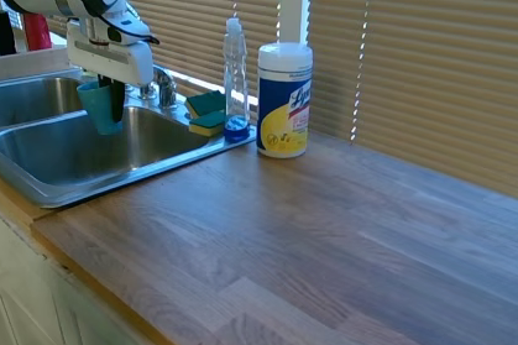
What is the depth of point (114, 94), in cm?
93.5
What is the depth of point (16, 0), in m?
0.750
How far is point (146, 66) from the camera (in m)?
0.858
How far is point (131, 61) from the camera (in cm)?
85.1
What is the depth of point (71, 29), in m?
0.905
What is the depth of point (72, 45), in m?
0.926
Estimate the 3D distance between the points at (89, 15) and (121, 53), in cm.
7.8
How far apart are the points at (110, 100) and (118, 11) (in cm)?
17.7
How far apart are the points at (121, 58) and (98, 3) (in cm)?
12.6
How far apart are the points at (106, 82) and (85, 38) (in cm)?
8.2
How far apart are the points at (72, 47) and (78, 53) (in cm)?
1.8
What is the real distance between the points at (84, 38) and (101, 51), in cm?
4.8
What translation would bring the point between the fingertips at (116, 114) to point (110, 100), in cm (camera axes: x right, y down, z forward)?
-0.5, -2.0, -2.7
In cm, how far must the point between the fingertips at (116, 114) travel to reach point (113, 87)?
6.5
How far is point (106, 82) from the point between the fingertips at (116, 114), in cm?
7.0
